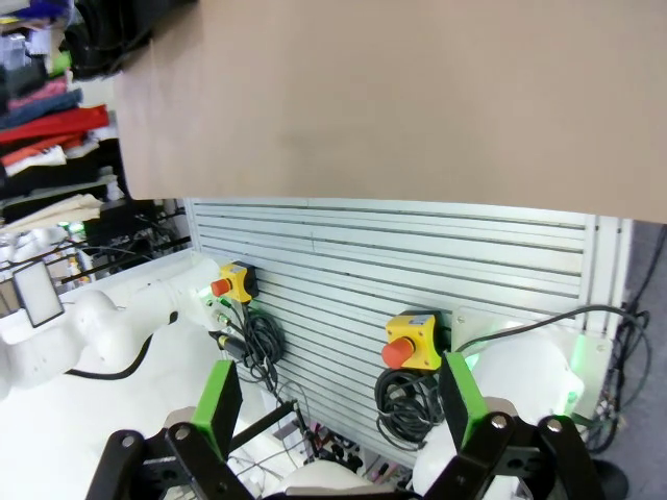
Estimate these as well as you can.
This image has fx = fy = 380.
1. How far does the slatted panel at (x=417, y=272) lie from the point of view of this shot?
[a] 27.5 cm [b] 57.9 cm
[b] 57.9 cm
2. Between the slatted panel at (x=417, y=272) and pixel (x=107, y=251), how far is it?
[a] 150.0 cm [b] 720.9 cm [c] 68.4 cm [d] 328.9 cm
[d] 328.9 cm
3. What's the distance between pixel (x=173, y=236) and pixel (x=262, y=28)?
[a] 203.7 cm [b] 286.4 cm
[b] 286.4 cm
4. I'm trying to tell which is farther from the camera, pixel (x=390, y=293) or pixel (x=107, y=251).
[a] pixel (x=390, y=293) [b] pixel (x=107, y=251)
[b] pixel (x=107, y=251)
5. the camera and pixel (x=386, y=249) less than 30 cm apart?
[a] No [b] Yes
[a] No
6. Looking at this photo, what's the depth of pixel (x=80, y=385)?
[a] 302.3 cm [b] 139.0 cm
[b] 139.0 cm
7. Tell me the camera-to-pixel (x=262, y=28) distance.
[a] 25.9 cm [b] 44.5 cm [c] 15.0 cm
[b] 44.5 cm
